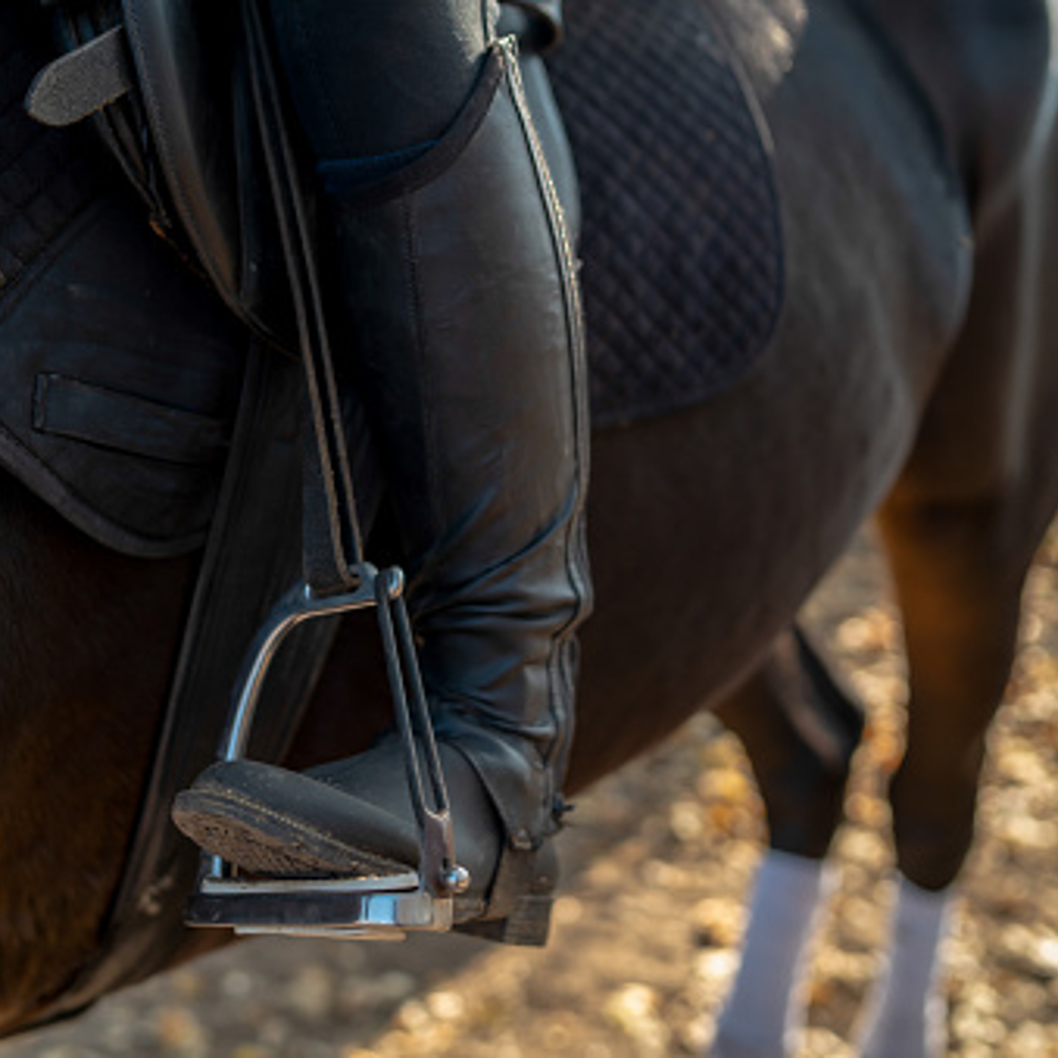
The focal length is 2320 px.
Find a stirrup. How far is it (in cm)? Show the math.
Location: (422, 778)
Edges: (335, 934), (363, 563)
Apparent size = sqrt((363 - 335)^2 + (934 - 563)^2) = 372 px
Actual size: about 16.4 cm
Distance = focal length * actual size / apparent size = 2320 * 16.4 / 372 = 102.3 cm
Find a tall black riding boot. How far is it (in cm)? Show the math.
Location: (457, 516)
Edges: (457, 915), (494, 48)
Apparent size = sqrt((494 - 457)^2 + (915 - 48)^2) = 868 px
Actual size: about 40.9 cm
Distance = focal length * actual size / apparent size = 2320 * 40.9 / 868 = 109.3 cm
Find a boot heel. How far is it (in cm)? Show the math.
Location: (516, 925)
Edges: (454, 931), (550, 912)
Apparent size = sqrt((550 - 454)^2 + (931 - 912)^2) = 98 px
Actual size: about 5.0 cm
Distance = focal length * actual size / apparent size = 2320 * 5.0 / 98 = 118.4 cm
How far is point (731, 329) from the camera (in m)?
1.33
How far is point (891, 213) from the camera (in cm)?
147.8
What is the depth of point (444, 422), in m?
1.09
